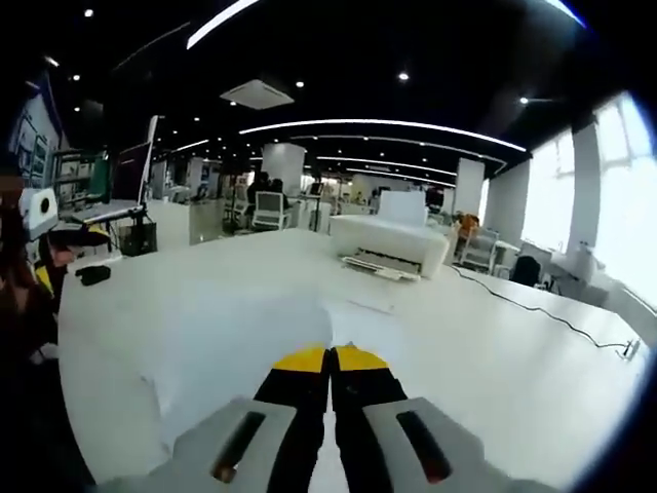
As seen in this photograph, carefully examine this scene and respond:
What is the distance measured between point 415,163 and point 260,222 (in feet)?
15.326

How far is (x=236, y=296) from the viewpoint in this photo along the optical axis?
16.55 inches

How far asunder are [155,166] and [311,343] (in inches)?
162.97

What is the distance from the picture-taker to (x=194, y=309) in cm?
33.9

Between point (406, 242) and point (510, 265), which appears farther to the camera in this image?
point (510, 265)

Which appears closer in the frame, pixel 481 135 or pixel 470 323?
pixel 470 323

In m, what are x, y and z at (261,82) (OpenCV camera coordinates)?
(-0.924, -2.280, 2.210)

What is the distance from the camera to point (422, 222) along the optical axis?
2.942 feet

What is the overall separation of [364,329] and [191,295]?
358mm

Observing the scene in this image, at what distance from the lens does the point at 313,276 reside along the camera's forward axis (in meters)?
0.589

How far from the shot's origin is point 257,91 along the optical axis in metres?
2.465

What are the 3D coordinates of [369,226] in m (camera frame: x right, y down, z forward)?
(0.137, -0.078, 0.728)

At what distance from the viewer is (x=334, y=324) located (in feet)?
1.251

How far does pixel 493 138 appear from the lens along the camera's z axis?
8.981ft

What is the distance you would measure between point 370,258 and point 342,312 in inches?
14.88

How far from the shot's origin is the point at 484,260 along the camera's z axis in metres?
2.504

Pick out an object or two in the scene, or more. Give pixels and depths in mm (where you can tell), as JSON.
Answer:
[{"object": "printer", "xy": [395, 244], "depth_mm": 724}, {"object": "thin cable", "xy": [539, 306]}]

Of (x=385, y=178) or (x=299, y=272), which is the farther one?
(x=385, y=178)
